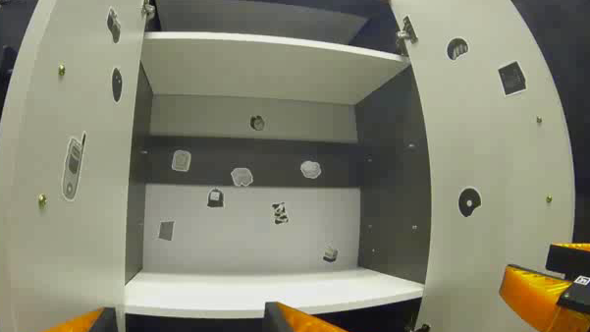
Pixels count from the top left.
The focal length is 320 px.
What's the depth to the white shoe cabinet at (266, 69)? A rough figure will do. 560 millimetres
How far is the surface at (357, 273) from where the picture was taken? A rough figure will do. 613 millimetres
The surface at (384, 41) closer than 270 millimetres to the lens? No
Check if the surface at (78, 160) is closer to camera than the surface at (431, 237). Yes
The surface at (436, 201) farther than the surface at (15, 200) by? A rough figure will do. 356 millimetres
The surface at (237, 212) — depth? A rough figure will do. 624 millimetres
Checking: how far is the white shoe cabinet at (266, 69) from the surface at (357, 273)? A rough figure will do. 488 millimetres
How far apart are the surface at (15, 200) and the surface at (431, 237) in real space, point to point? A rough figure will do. 517 millimetres
